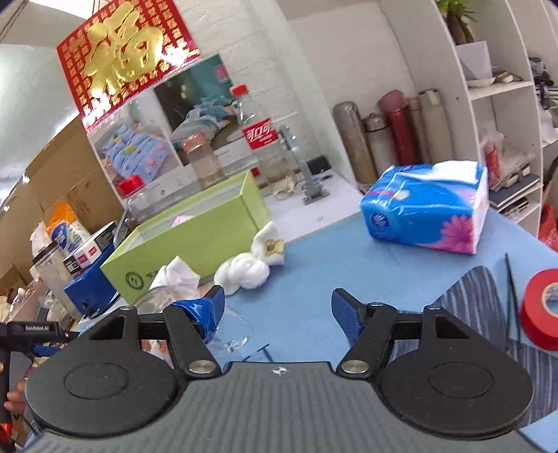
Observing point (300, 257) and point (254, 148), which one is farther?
point (254, 148)

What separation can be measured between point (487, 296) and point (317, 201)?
322 mm

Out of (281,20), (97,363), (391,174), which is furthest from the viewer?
(281,20)

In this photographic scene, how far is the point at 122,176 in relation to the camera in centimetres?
58.7

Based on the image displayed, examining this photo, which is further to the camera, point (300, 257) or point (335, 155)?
point (335, 155)

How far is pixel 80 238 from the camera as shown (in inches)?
23.25

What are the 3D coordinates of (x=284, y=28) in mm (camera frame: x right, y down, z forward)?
(6, -335, 344)

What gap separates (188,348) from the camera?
63 millimetres

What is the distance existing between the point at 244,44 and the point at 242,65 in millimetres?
57

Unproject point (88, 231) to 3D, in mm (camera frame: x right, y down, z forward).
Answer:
(-595, 11, 648)

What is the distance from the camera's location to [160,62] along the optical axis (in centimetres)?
49.7

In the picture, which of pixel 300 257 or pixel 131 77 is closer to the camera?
pixel 300 257

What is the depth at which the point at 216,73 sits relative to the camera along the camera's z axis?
0.527 metres

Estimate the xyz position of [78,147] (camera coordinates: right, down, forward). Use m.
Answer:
(-0.571, -0.226, 0.547)

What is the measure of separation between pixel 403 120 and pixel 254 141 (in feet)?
1.260

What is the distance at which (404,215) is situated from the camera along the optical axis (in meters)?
0.247

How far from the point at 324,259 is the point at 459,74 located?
49.3 centimetres

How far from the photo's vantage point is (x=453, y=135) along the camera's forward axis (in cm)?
50.5

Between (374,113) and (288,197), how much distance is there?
0.317 meters

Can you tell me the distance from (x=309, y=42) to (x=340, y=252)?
52.9cm

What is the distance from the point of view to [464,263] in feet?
0.683

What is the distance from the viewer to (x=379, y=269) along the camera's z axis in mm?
263

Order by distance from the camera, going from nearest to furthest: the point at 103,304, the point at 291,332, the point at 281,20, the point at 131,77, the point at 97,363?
1. the point at 97,363
2. the point at 291,332
3. the point at 281,20
4. the point at 103,304
5. the point at 131,77
